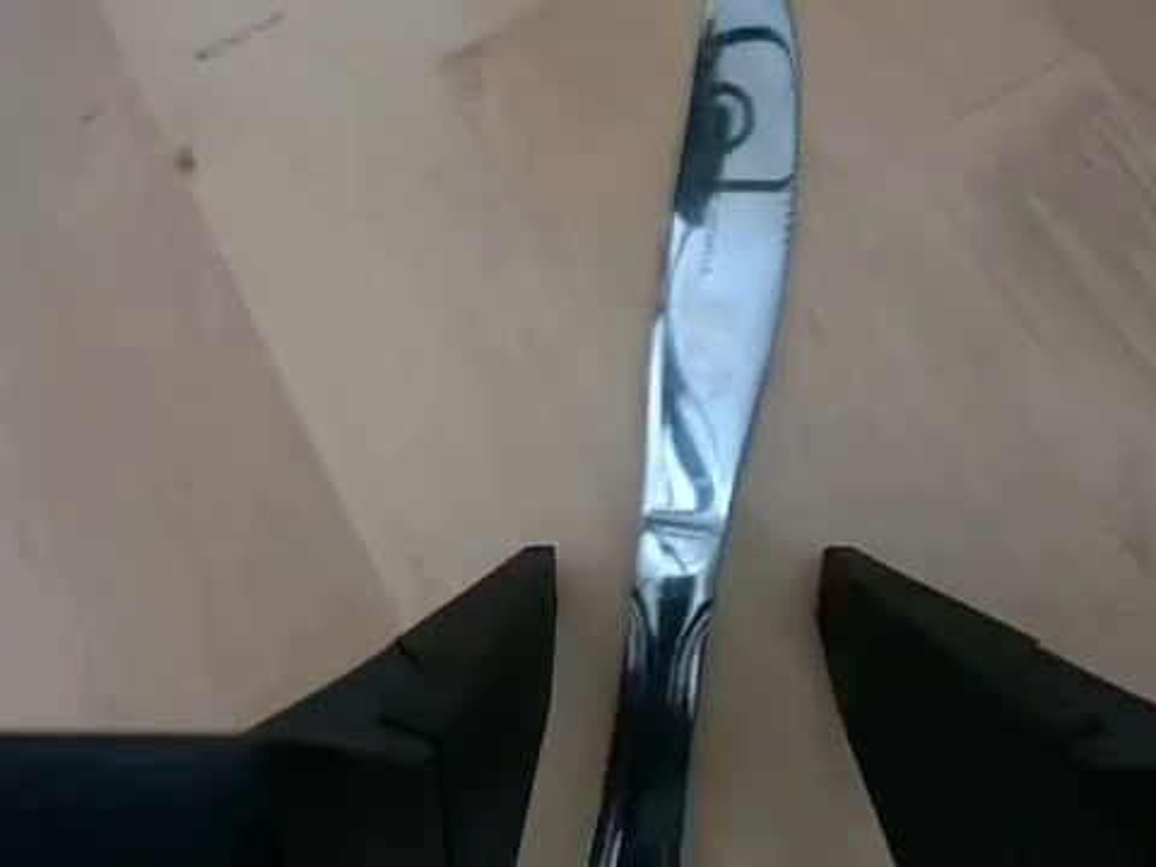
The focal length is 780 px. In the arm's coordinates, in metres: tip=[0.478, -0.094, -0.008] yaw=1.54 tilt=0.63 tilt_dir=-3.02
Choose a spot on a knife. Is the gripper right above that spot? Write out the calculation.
Knife: at (738, 184)
Where the gripper would land: (695, 568)
Offset right in the image ≈ 0.008 m
Offset up in the image ≈ 0.059 m
Image right, in the arm's axes = (cos(yaw), sin(yaw)) = (cos(1.54), sin(1.54)) = (0.031, 1.000)
Image up, in the arm's axes = (-sin(yaw), cos(yaw)) = (-1.000, 0.031)
Move = offset right × image right + offset up × image up = 0.008 × (0.031, 1.000) + 0.059 × (-1.000, 0.031) = (-0.059, 0.010) m
Target = tip + move = (0.478, -0.094) + (-0.059, 0.010) = (0.419, -0.084) m
Distance to move = √((-0.059)² + 0.010²) = 0.060 m
Lined up (within 0.02 m)? 0.060 ≥ 0.02, so no
